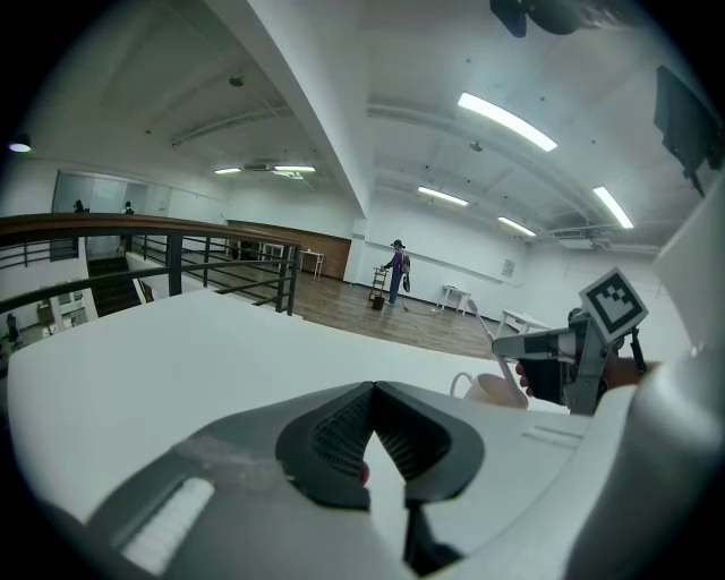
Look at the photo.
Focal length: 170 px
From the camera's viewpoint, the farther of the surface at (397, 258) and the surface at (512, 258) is the surface at (512, 258).
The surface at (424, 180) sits 11 feet from the camera.
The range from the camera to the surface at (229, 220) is 17 feet.
